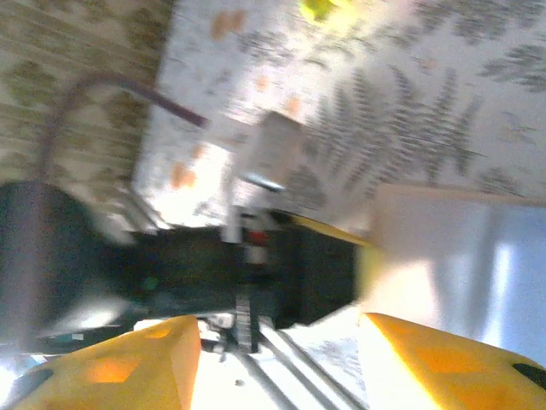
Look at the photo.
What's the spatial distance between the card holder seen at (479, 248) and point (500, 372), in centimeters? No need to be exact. About 16 centimeters
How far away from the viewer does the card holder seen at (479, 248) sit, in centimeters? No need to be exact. About 20 centimeters
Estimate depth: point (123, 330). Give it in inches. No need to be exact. About 7 inches
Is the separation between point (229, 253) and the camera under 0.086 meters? No
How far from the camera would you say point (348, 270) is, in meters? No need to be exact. About 0.20 meters
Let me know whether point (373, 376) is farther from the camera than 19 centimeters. No
